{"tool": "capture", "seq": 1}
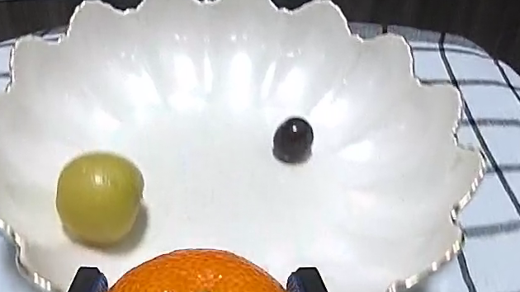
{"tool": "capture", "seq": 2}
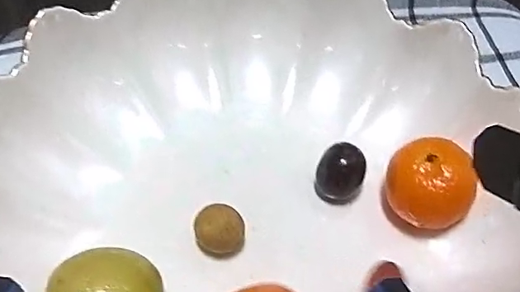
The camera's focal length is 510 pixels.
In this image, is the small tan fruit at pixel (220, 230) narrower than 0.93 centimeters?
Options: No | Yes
No
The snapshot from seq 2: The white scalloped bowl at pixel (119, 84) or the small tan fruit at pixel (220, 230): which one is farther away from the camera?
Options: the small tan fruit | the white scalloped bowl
the white scalloped bowl
